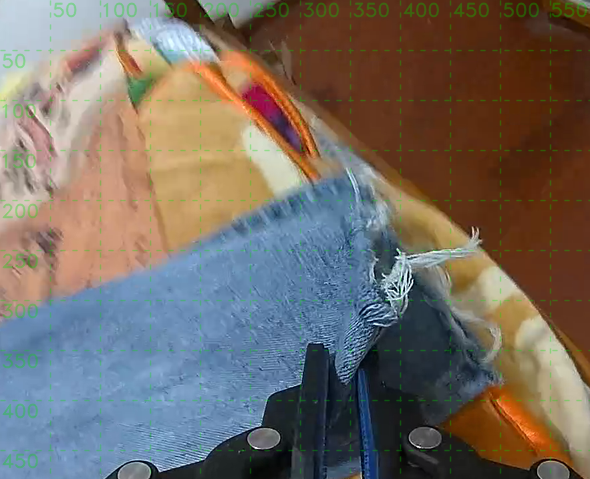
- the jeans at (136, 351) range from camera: 19.7 centimeters
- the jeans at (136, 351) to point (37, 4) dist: 158.1 centimeters
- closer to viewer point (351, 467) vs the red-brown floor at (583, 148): point (351, 467)
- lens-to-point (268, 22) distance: 157.4 centimeters
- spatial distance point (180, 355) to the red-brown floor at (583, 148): 86.2 centimeters
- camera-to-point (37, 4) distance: 112.0 centimeters
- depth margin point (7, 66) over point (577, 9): 42.9 centimeters
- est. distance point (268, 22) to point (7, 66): 109.3 centimeters
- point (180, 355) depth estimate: 18.9 centimeters
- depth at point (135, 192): 30.1 centimeters
